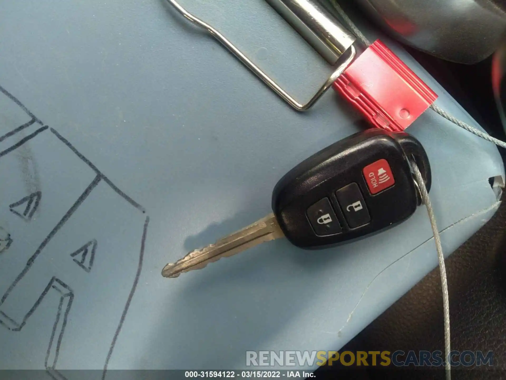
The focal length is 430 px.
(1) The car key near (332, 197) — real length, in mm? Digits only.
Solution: 108
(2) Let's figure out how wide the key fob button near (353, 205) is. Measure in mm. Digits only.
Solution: 16
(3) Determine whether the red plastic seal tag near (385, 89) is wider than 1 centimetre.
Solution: yes
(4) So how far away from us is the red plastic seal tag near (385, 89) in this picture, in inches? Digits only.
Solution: 6.5
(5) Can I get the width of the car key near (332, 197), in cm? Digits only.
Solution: 3.4
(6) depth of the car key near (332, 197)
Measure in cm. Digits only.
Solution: 16.0
